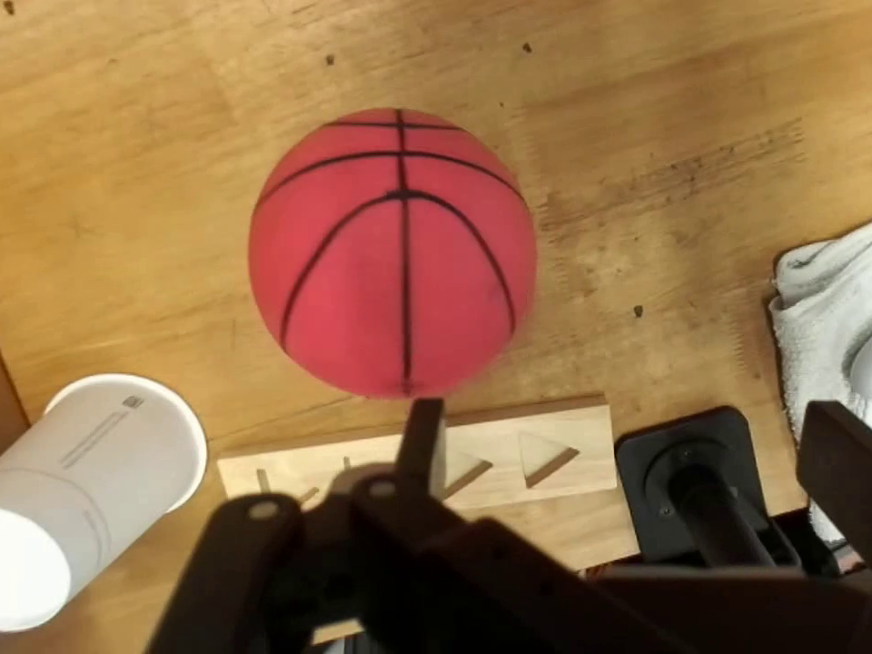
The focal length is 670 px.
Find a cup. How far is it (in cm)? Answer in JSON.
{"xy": [80, 480], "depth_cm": 28.6}
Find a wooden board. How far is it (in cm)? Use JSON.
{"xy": [506, 464], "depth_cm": 36.7}
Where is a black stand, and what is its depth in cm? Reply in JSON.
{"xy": [707, 491], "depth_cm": 35.9}
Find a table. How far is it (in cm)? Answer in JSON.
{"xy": [733, 108], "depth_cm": 32.5}
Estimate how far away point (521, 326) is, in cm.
35.5
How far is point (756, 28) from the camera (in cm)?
31.4
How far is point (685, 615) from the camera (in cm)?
8.8
